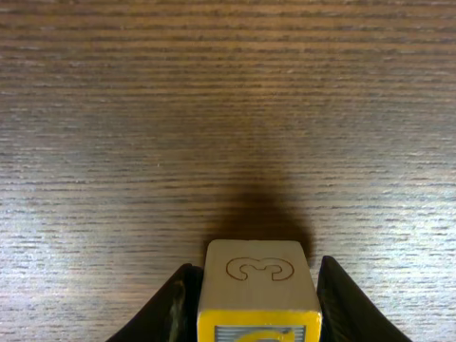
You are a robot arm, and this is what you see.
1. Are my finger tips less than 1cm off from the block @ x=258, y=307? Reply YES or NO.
NO.
